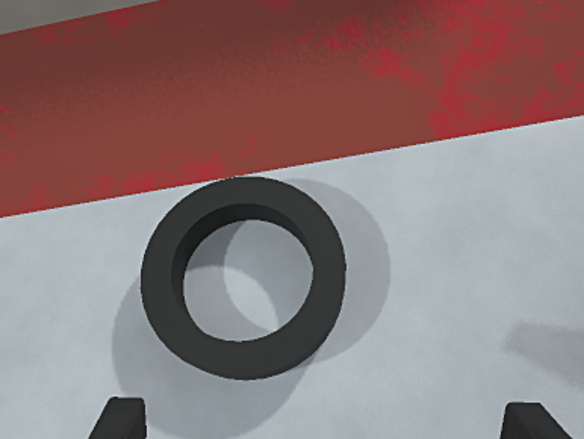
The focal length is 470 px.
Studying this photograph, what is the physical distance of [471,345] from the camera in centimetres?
24.8

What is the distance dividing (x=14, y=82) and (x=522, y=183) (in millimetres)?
353

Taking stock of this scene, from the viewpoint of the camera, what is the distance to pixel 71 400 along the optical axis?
24.9 centimetres

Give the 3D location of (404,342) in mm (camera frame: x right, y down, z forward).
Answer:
(59, 65, 250)

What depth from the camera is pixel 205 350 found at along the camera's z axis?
0.761 ft

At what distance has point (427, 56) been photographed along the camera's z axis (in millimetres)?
324

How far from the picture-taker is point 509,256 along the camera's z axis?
0.870 feet

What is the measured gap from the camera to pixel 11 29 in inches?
26.80

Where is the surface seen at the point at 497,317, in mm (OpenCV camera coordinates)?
(107, 52, 253)

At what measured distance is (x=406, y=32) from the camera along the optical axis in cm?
33.3

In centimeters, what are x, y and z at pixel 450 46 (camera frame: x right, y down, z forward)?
(10.4, -11.4, 32.6)

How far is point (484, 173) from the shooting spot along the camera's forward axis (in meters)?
0.29

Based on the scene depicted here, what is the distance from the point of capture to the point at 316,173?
0.29 meters
